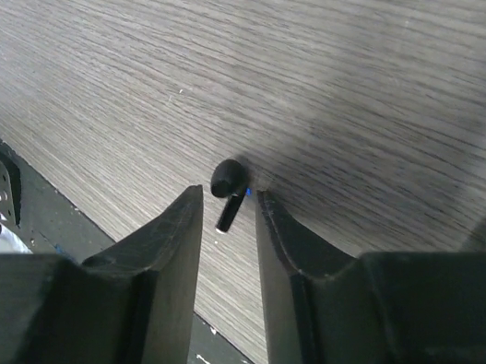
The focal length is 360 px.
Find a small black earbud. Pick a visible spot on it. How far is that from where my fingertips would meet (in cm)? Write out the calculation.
Where the fingertips would meet: at (227, 201), depth ≈ 14.9 cm
Small black earbud: at (230, 181), depth ≈ 14.4 cm
Ahead = object depth − fingertip depth = 14.4 − 14.9 = -0.5 cm
Right of the fingertips ≈ 0.1 cm
Down from the fingertips ≈ -0.9 cm
Distance = √(ahead² + right² + down²) = √((-0.5)² + 0.1² + (-0.9)²) = 1.0 cm
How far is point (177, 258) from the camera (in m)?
0.084
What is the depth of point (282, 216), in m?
0.110
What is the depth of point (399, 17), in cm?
10.1
